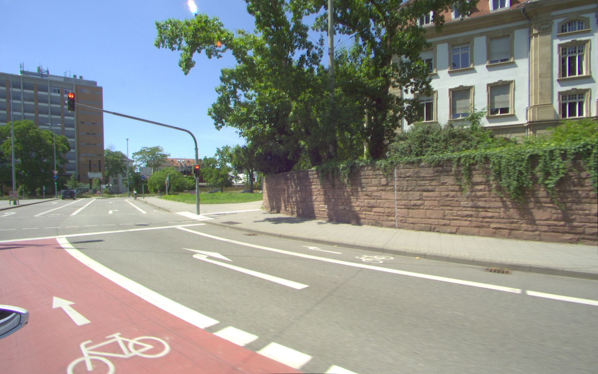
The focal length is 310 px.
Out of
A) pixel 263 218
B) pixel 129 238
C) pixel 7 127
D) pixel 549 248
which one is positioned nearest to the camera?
pixel 549 248

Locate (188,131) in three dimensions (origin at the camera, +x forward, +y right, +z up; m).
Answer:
(19.41, -7.02, 3.76)

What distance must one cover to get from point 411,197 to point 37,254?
429 inches

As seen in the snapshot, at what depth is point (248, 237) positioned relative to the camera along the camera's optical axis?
10570 millimetres

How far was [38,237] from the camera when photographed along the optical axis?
33.1ft

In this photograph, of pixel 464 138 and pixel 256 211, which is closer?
pixel 464 138

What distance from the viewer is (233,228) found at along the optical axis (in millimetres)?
13158

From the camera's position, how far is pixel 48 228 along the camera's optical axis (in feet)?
41.8

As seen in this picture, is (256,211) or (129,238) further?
(256,211)

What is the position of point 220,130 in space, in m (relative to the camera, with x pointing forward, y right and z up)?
(14.81, -3.82, 2.90)

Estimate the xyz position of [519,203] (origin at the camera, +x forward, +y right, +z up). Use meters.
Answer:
(8.47, 6.10, -0.29)

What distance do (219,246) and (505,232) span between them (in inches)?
323

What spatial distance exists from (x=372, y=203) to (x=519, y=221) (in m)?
4.67

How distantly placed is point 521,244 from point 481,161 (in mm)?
2435

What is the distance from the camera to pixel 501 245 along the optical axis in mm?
8022

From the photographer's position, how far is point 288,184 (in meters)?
17.3

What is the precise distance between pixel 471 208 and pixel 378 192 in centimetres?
327

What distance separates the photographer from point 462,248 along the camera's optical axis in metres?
7.86

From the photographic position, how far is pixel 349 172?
41.1 ft

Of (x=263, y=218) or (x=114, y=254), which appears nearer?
(x=114, y=254)

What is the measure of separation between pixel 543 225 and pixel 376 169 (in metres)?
5.27

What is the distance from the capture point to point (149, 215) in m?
19.3

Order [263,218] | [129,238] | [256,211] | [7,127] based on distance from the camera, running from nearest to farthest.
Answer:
[129,238] → [263,218] → [256,211] → [7,127]
